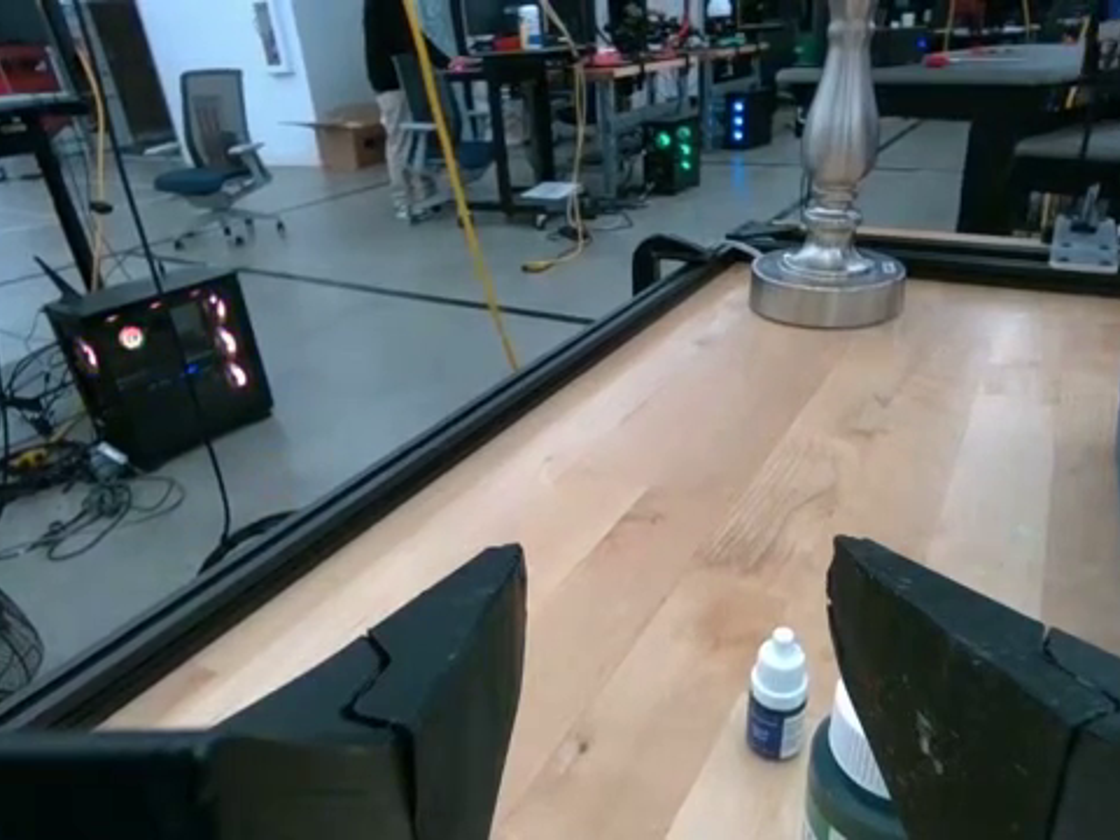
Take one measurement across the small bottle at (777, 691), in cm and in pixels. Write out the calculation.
Real size ≈ 4.3 cm
Endpoints: (773, 759), (782, 629)
Size in pixels = √((782 − 773)² + (759 − 629)²) = 130 px
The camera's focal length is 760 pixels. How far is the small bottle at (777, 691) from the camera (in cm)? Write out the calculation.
Distance = focal length × real size / size in pixels = 760 × 4.3 / 130 = 25.1 cm
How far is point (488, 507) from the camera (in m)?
0.380
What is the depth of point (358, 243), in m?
3.363
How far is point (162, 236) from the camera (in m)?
3.313
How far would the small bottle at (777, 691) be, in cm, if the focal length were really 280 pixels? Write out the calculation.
Distance = focal length × real size / size in pixels = 280 × 4.3 / 130 = 9.3 cm
